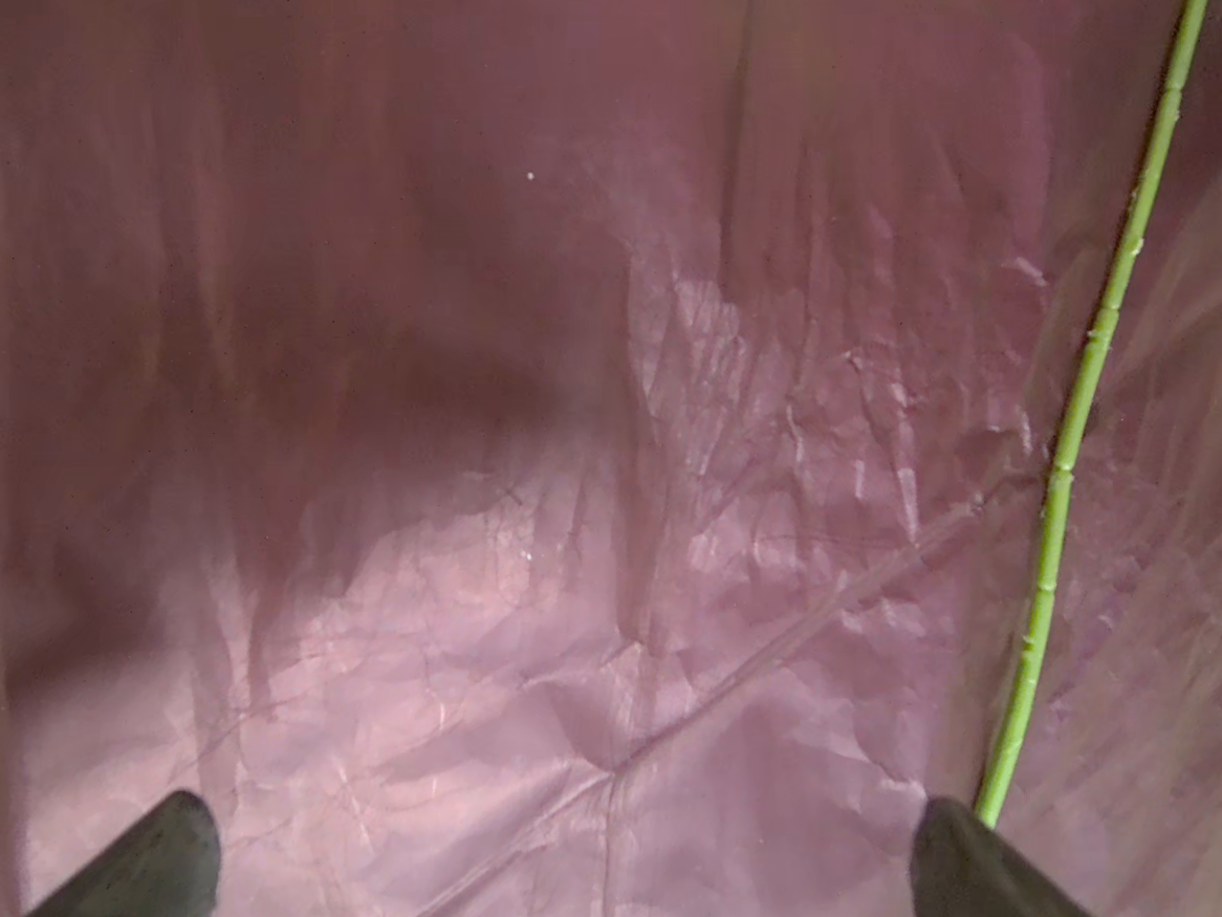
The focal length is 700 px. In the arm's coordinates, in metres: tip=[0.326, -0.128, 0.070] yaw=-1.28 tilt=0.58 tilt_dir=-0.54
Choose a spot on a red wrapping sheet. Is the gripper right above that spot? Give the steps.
Red wrapping sheet: pixel (327, 296)
Spot straight below the gripper: (438, 680)
Gap right in the picture ~ -0.019 m
Gap up in the picture ~ 0.072 m
Picture right, in the arm's axes = (cos(yaw), sin(yaw)) = (cos(-1.28), sin(-1.28)) = (0.287, -0.958)
Picture up, in the arm's axes = (-sin(yaw), cos(yaw)) = (0.958, 0.287)
Move = gap right * picture right + gap up * picture up = -0.019 * (0.287, -0.958) + 0.072 * (0.958, 0.287) = (0.064, 0.039) m
New position = tip + move = (0.326, -0.128) + (0.064, 0.039) = (0.390, -0.089) m
Length of the move = sqrt(0.064**2 + 0.039**2) = 0.075 m
Lined up (within 0.02 m)? 0.075 >= 0.02, so no
